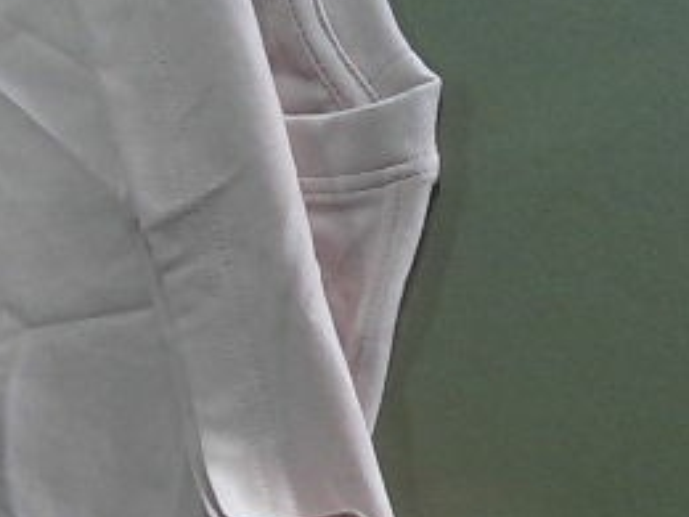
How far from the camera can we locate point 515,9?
307 millimetres

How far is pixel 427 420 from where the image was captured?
302mm

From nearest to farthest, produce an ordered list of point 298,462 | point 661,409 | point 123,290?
1. point 661,409
2. point 298,462
3. point 123,290

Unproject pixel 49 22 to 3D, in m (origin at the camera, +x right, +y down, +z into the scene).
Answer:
(-0.081, -0.065, 0.344)

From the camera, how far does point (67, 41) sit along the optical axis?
34.2cm

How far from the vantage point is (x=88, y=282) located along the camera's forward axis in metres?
0.33

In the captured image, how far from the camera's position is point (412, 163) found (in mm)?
307

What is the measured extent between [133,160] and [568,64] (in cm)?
11.6

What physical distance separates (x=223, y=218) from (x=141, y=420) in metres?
0.06

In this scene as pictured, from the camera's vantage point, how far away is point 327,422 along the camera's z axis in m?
0.31

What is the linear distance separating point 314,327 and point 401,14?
0.08 meters

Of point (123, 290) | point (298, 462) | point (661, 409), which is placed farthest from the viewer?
point (123, 290)

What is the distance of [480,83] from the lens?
0.31 m

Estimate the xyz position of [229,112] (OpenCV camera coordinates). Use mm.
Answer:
(-29, -37, 317)

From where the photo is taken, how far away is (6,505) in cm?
33.1

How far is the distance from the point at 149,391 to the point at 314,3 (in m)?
0.11

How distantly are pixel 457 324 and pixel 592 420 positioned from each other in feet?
0.13

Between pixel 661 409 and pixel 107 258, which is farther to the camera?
pixel 107 258

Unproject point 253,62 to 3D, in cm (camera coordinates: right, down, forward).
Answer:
(-2.3, -5.0, 31.6)

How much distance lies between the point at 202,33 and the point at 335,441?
111mm

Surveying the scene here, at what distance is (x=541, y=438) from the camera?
0.959ft

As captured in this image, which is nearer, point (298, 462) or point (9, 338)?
point (298, 462)
